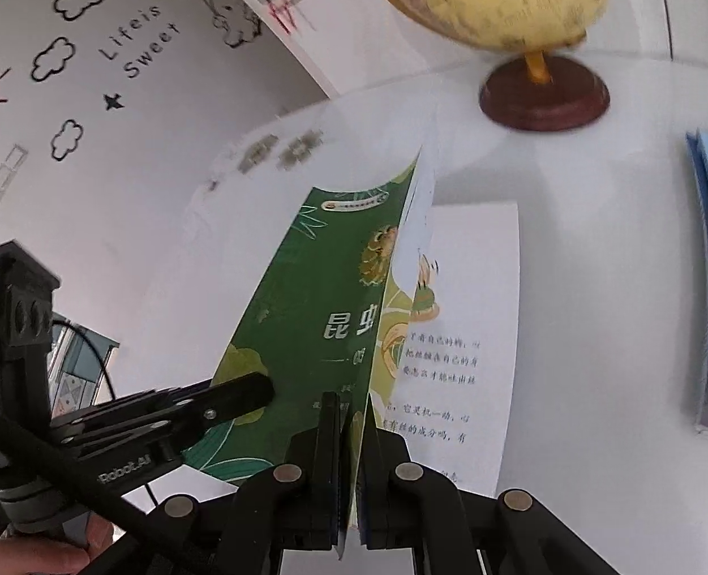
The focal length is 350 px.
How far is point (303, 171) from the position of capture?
16.32 inches

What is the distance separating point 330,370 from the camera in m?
0.149

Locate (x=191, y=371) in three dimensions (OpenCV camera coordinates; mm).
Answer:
(-177, 90, 344)

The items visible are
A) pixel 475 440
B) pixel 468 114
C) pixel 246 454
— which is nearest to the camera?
pixel 246 454

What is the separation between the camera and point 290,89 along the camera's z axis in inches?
73.11

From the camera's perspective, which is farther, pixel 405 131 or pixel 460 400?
pixel 405 131

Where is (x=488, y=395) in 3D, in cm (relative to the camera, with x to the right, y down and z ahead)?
(7.8, 6.1, 18.2)

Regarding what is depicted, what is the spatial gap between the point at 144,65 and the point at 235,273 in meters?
1.475

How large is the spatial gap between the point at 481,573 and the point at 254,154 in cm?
59.5

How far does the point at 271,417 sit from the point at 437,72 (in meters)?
0.440

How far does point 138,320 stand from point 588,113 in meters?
0.650

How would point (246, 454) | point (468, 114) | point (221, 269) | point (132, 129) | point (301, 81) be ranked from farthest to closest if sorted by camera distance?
point (301, 81), point (132, 129), point (221, 269), point (468, 114), point (246, 454)

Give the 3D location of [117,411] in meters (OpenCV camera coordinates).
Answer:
(-0.134, 0.068, 0.155)

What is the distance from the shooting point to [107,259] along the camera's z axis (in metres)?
1.122

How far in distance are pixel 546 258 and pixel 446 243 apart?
7.5cm

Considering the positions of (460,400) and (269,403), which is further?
(460,400)

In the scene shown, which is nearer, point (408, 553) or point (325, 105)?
point (408, 553)

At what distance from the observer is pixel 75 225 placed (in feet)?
3.286

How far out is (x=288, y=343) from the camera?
17.0cm

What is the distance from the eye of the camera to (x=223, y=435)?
15.6 cm

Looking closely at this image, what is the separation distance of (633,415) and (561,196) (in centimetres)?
15.8

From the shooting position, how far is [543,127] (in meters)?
0.249

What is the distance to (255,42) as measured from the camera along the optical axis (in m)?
1.591
